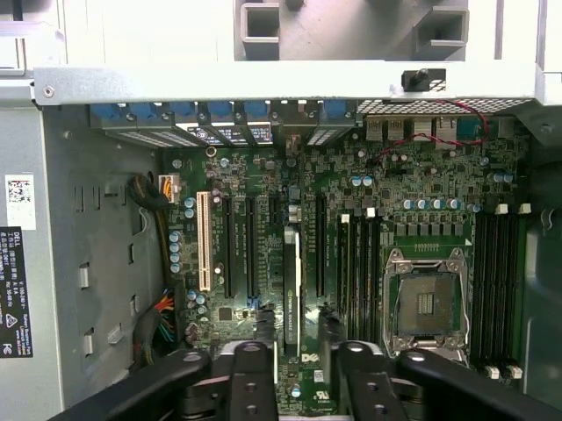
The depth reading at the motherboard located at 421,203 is 300 mm.
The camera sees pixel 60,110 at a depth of 169 mm.
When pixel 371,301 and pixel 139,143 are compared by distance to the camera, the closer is pixel 139,143.
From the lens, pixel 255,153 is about 303 mm away.
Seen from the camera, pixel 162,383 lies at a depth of 83 mm.
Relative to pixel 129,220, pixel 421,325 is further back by 65 mm.
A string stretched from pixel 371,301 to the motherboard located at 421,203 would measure 99 mm.
